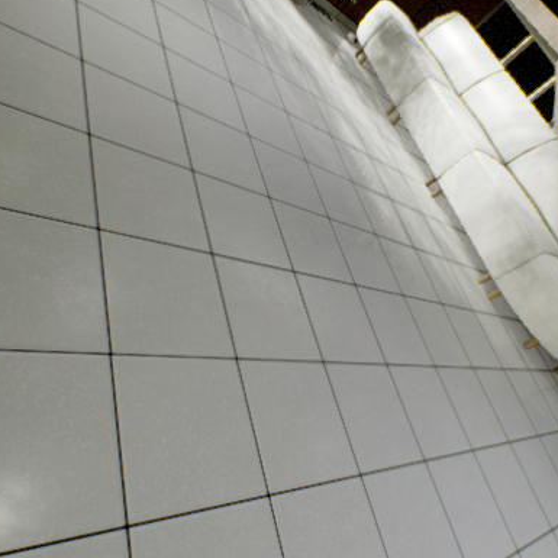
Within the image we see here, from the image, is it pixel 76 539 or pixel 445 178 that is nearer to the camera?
pixel 76 539

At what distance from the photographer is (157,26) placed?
2840 mm

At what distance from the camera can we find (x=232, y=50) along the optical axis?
3.39m

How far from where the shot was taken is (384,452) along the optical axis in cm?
207

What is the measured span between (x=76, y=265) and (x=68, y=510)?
757mm

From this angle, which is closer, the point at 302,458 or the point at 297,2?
the point at 302,458

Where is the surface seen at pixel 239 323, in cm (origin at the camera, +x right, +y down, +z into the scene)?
(-16, 19, 192)

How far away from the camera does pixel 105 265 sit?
64.7 inches

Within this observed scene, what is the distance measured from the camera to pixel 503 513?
7.93 feet

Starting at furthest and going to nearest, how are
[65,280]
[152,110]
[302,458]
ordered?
[152,110], [302,458], [65,280]

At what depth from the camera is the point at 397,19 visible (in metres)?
5.43

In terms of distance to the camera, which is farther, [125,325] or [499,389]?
[499,389]

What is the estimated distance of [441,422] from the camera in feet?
8.22

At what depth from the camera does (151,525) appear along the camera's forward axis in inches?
50.3

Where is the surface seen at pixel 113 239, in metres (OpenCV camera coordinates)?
(-0.61, -0.15, 1.73)

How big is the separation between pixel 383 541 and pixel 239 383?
2.72 ft

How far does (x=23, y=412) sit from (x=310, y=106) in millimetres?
3261

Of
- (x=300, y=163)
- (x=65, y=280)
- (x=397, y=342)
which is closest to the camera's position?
(x=65, y=280)

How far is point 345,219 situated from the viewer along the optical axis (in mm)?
3089

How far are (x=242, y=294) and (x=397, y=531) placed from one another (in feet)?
3.78

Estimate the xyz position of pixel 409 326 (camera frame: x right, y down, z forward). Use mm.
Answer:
(810, 295, 2857)

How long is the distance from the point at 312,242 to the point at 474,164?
2.46 metres

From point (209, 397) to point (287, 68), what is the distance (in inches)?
126
